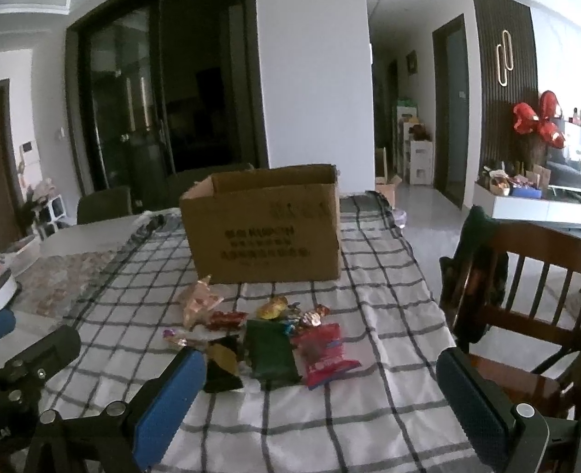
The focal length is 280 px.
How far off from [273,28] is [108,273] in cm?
143.7

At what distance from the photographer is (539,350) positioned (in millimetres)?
889

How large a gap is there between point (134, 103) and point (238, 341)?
6.460 ft

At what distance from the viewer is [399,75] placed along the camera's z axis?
376.2 cm

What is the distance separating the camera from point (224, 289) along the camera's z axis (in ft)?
1.436

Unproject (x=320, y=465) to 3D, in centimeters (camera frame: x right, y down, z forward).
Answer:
(1.9, 18.6, 17.7)

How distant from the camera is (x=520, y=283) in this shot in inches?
53.90

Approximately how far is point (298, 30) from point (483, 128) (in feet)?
5.811

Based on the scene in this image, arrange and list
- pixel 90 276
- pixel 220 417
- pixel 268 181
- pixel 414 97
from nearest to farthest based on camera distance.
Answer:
1. pixel 220 417
2. pixel 268 181
3. pixel 90 276
4. pixel 414 97

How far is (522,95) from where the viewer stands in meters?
1.676

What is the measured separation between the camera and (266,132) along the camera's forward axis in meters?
1.515

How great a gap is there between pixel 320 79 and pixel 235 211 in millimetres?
1287

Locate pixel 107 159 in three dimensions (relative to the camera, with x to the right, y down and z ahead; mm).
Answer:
(-1411, -612, 1800)

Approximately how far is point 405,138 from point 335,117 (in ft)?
8.178

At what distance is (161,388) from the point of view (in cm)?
7.5

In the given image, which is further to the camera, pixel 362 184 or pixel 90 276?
pixel 362 184

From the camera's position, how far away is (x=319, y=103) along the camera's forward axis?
1.419 meters

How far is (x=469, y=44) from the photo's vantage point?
5.824 ft

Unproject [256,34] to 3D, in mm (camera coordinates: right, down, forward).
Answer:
(-216, -1116, 1279)

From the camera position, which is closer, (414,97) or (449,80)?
(449,80)

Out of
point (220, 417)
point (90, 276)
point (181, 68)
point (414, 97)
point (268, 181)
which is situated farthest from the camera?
point (414, 97)

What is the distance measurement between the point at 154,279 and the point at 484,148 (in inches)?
102.99

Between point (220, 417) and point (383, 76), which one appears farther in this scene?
point (383, 76)
